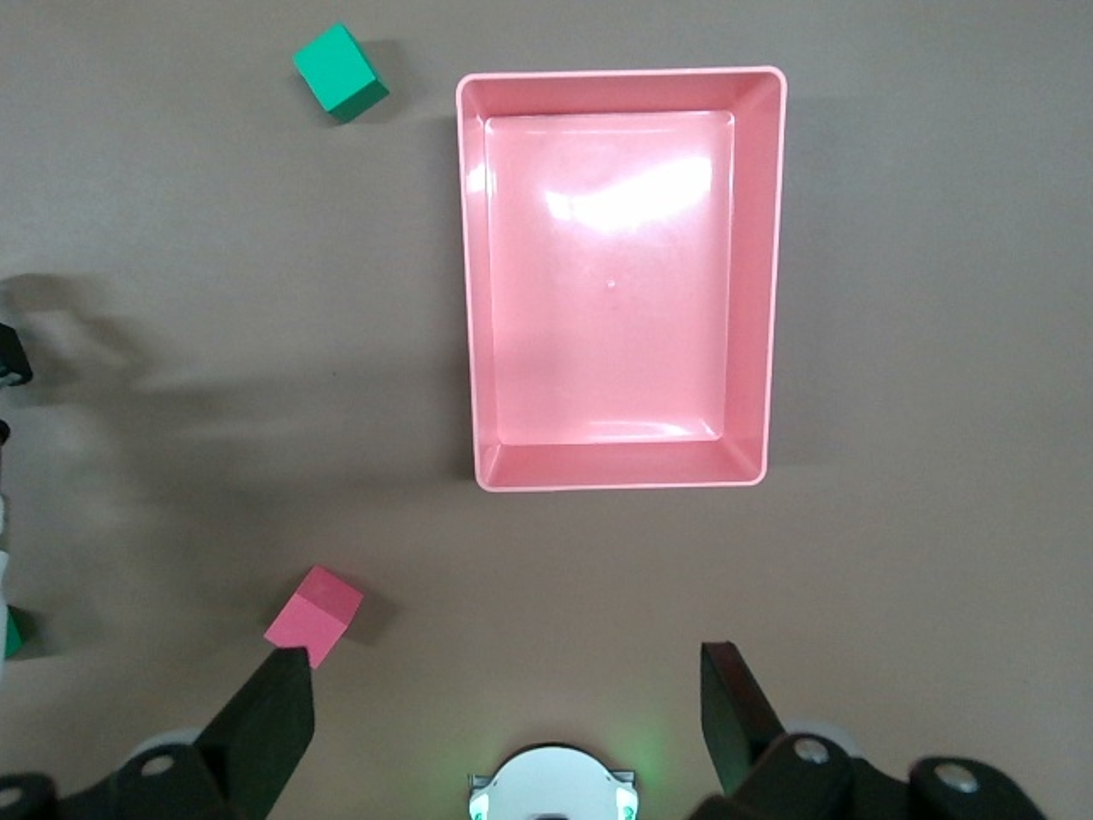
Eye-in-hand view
Does a 20 mm opening suffice to grasp the green cube near 332,64 across its width? True or false?
=> false
Find the distance between the green cube near 332,64 and the camera. A rough figure will do.
=> 519 mm
